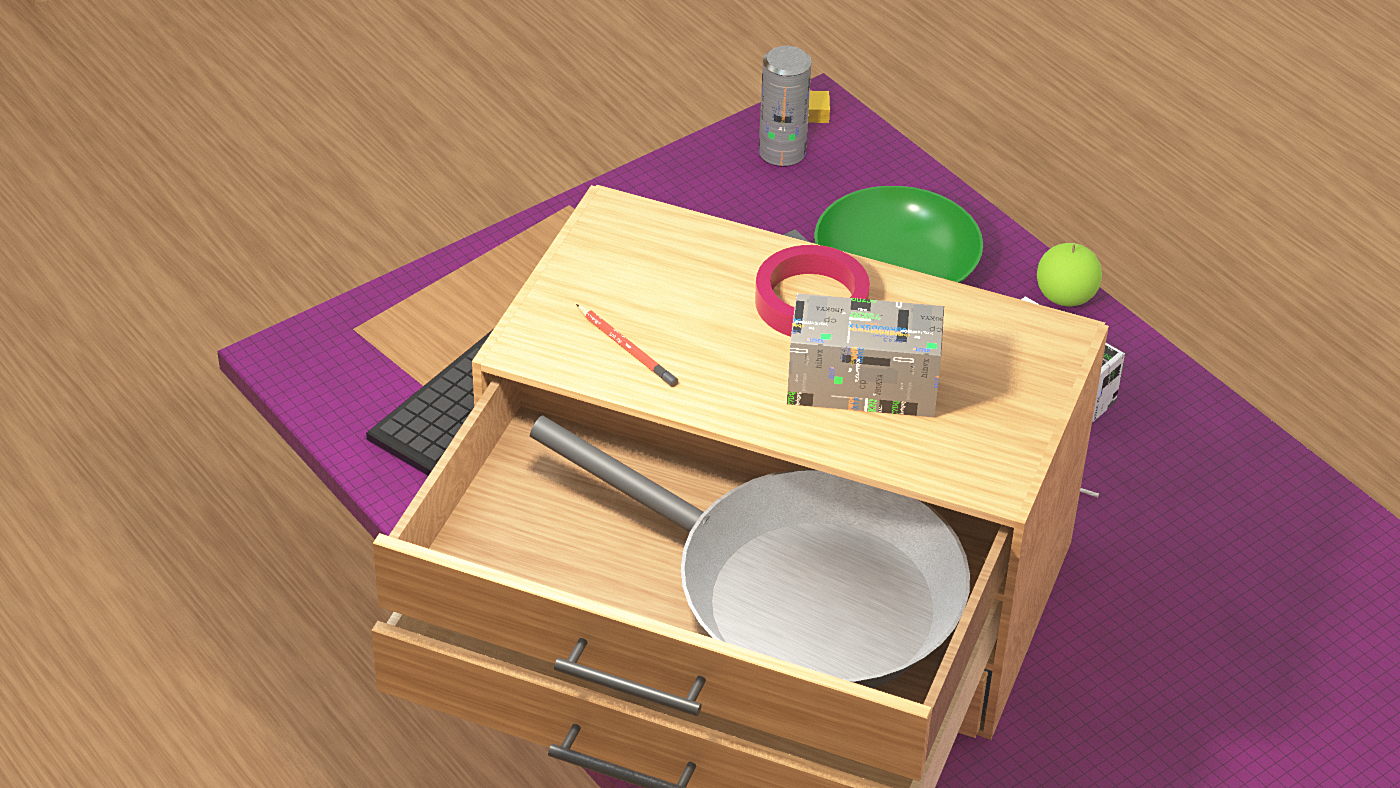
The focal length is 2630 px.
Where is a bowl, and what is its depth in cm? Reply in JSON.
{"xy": [904, 230], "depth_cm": 285.4}
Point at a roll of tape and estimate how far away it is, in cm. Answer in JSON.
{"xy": [801, 265], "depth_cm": 237.6}
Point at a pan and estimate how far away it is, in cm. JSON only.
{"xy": [807, 565], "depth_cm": 224.1}
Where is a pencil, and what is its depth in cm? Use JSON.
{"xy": [629, 347], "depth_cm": 229.8}
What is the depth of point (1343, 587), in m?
2.503
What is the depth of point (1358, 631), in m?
2.464
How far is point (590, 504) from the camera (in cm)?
229.3
